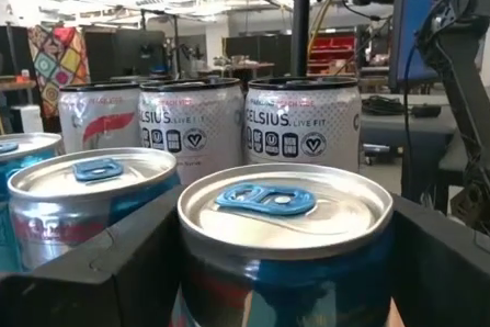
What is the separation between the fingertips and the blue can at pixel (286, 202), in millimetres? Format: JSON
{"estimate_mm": 22}
